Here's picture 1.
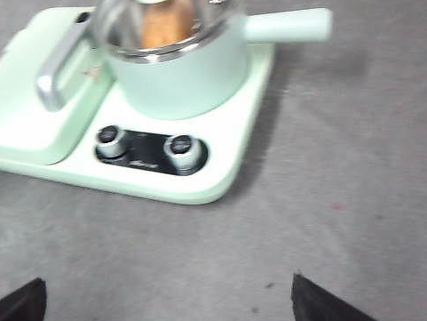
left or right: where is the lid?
left
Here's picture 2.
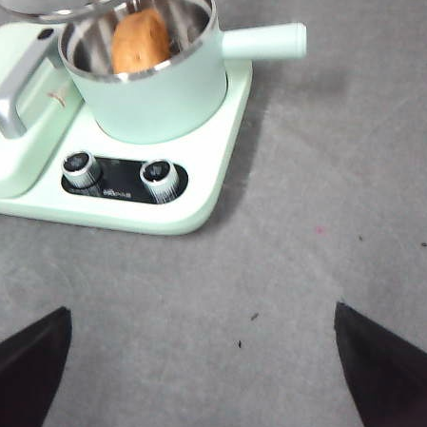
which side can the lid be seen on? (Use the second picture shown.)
left
